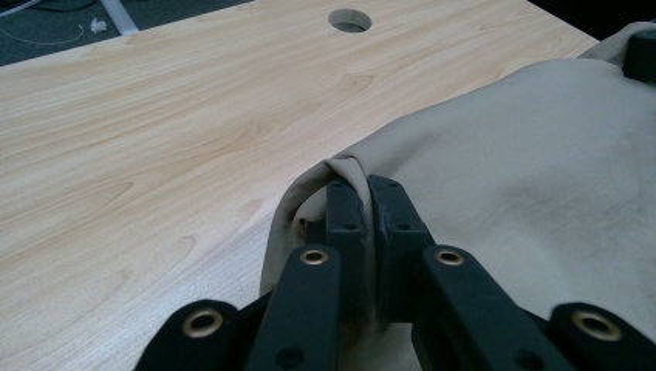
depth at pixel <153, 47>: 32.2 centimetres
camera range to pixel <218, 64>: 31.7 centimetres
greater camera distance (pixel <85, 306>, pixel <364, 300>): pixel <85, 306>
